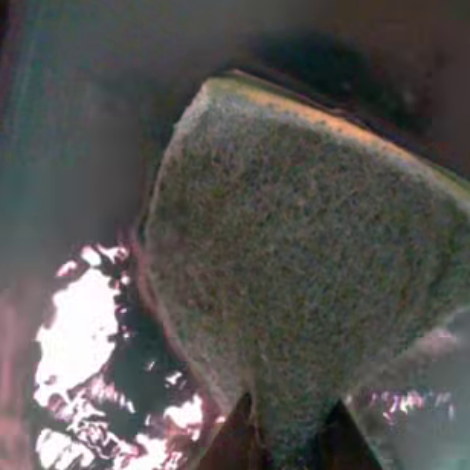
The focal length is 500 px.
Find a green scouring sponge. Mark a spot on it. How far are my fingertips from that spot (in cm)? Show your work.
Where the fingertips would meet: pixel (284, 422), depth ≈ 9.5 cm
Green scouring sponge: pixel (316, 246), depth ≈ 8.1 cm
Forward = object depth - fingertip depth = 8.1 - 9.5 = -1.4 cm
Right of the fingertips ≈ 0.5 cm
Down from the fingertips ≈ -3.4 cm
Straight-line distance = √(forward² + right² + down²) = √((-1.4)² + 0.5² + (-3.4)²) = 3.7 cm
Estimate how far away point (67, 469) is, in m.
0.107
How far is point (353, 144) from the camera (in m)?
0.080
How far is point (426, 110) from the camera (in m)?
0.094
